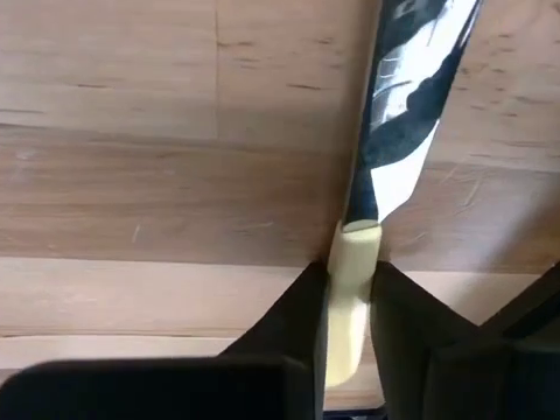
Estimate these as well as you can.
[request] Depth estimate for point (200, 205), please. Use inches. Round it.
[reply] 3 in
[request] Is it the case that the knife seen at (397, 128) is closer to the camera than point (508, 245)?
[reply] yes
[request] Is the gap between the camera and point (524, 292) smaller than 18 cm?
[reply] yes
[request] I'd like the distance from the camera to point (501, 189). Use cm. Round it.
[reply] 8 cm
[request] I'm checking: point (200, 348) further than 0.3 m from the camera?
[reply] no
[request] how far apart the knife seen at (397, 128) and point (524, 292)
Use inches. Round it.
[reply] 3 in
